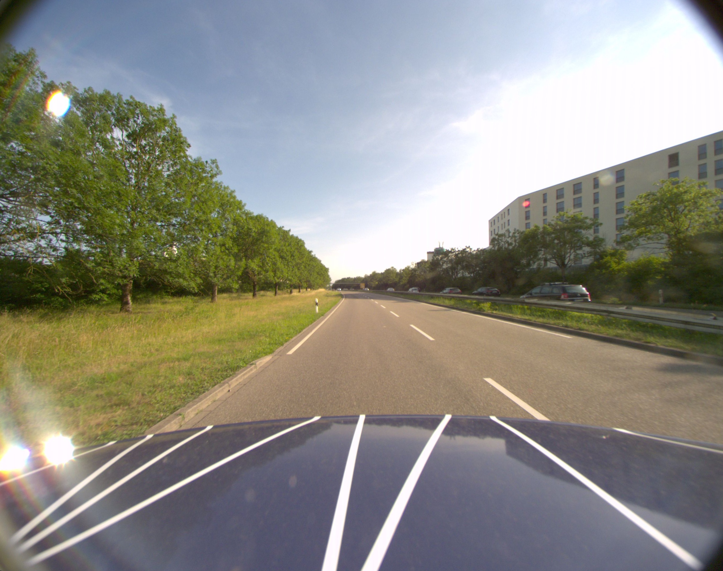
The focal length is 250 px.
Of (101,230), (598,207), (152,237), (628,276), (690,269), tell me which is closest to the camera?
(101,230)

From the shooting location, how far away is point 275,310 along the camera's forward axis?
19.9 metres

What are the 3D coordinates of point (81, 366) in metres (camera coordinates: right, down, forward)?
(-6.70, 1.85, 6.03)

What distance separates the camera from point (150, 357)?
659cm

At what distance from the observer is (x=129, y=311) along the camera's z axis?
16.1m

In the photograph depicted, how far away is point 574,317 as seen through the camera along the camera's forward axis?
996 cm

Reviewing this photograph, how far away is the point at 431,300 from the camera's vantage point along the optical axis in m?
24.4

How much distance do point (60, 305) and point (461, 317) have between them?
25.9 metres

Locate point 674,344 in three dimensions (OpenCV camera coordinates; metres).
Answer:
(7.23, 1.31, 5.90)

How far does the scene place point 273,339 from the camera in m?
8.20

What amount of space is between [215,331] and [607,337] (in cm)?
1321

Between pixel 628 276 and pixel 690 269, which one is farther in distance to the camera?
pixel 628 276

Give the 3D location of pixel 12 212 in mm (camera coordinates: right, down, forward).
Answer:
(-11193, -2423, 8107)

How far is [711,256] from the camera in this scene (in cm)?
1695

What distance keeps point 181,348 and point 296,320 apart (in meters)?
5.80

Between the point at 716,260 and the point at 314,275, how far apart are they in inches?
1984

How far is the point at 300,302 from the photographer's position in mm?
29810

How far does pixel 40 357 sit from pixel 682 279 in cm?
3228

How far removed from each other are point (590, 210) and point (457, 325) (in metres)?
58.8

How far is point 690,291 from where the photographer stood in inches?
667

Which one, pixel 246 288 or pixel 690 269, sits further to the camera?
pixel 246 288

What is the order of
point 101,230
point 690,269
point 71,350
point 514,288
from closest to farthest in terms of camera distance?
point 71,350 → point 101,230 → point 690,269 → point 514,288

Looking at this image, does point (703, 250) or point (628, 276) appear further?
point (628, 276)
